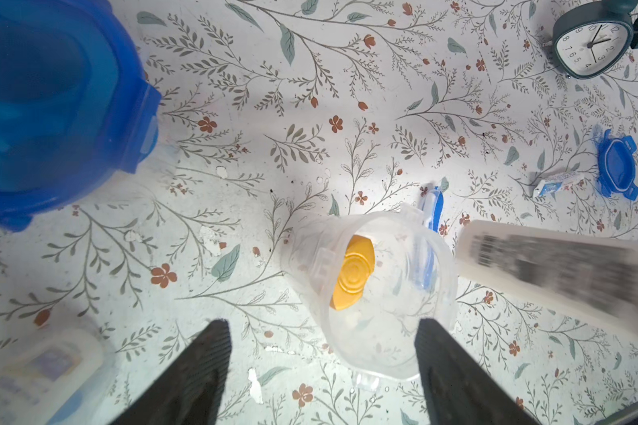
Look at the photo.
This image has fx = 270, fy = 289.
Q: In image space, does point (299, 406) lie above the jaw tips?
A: No.
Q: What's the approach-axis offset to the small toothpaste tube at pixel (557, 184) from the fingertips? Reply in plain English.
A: In the pointing direction, the distance still to close between the jaws and the small toothpaste tube at pixel (557, 184) is 262 mm.
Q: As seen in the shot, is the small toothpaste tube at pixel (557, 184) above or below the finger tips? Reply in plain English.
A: In the shot, the small toothpaste tube at pixel (557, 184) is above the finger tips.
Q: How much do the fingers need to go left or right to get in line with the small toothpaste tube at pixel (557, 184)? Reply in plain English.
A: To line the gripper up with the small toothpaste tube at pixel (557, 184), it needs to move 310 mm to the right.
